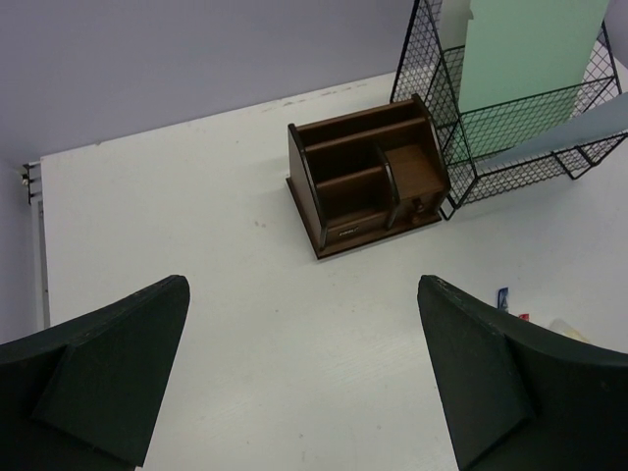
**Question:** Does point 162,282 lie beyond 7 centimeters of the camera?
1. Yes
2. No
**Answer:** 1. Yes

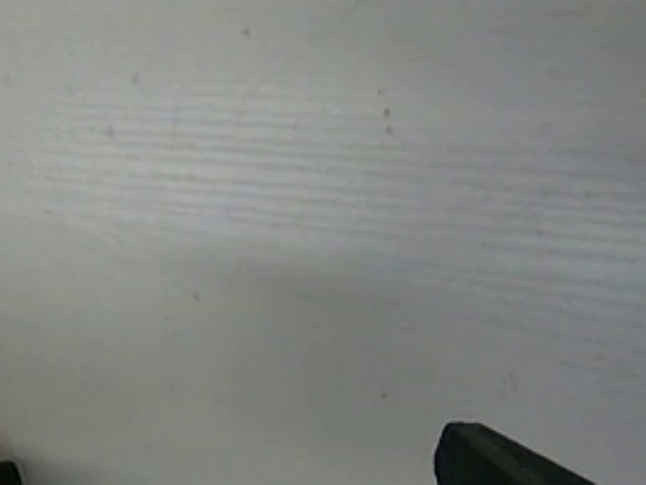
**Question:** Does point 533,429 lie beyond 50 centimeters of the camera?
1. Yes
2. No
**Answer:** 2. No

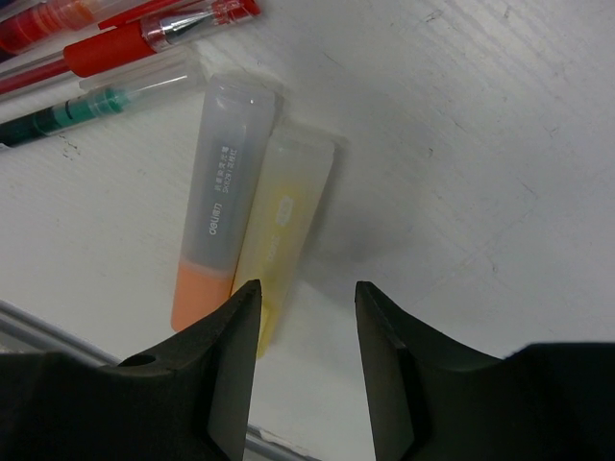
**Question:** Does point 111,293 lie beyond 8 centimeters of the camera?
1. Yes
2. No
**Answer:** 1. Yes

